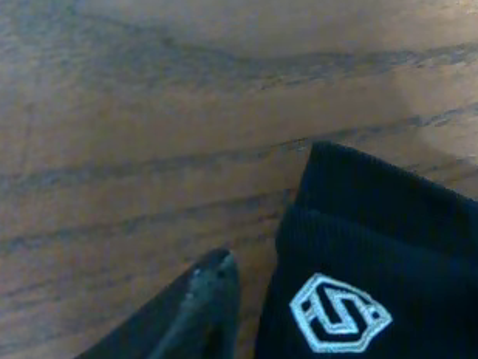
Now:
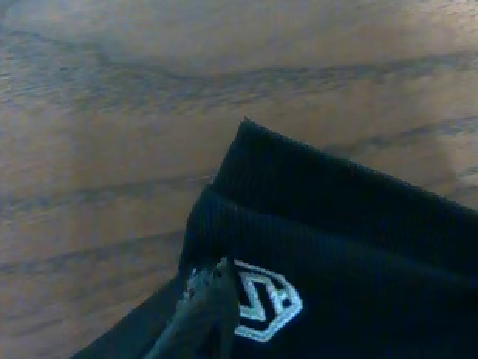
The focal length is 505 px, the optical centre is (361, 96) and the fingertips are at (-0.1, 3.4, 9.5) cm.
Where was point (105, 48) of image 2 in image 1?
[171, 32]
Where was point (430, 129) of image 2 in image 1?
[465, 110]
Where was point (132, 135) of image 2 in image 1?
[196, 111]
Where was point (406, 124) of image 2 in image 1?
[443, 105]
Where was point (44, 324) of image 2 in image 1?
[118, 279]
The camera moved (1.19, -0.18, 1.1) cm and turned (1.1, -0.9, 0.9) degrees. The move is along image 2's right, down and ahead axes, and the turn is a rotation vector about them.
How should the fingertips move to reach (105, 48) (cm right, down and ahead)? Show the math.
In image 1: (171, 32)
Lens distortion: small
Without the rotation = (171, 32) rotated by (-1.1, 0.9, -0.9) degrees = (180, 45)
Disparity in x = 180 - 105 = 75 px
Pixels from centre = 180 - 361 = -181 px
Depth = (focal length * move right - pixels from centre * move ahead) / disparity = (505 * 1.19 - (-181) * 1.1) / 75 = (600.95 - (-199.1)) / 75 = 800.05 / 75 = 10.7 cm
Right of the camera = (x - centre x) * depth / focal length = (105 - 361) * 10.7 / 505 = -5.4 cm
Down from the camera = (y - centre y) * depth / focal length = (48 - 96) * 10.7 / 505 = -1.0 cm
Offset = (right, down, depth) - fingertips = (-5.4, -1.0, 10.7) - (-0.1, 3.4, 9.5) = (-5.3, -4.4, 1.2) cm
Between the fingers? no
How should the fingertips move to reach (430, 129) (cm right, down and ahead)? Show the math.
In image 1: (465, 110)
Lens distortion: small
Without the rotation = (465, 110) rotated by (-1.1, 0.9, -0.9) degrees = (474, 118)
Disparity in x = 474 - 430 = 44 px
Pixels from centre = 474 - 361 = 113 px
Depth = (focal length * move right - pixels from centre * move ahead) / disparity = (505 * 1.19 - 113 * 1.1) / 44 = (600.95 - 124.3) / 44 = 476.65 / 44 = 10.8 cm
Right of the camera = (x - centre x) * depth / focal length = (430 - 361) * 10.8 / 505 = 1.5 cm
Down from the camera = (y - centre y) * depth / focal length = (129 - 96) * 10.8 / 505 = 0.7 cm
Offset = (right, down, depth) - fingertips = (1.5, 0.7, 10.8) - (-0.1, 3.4, 9.5) = (1.6, -2.7, 1.3) cm
Between the fingers? no
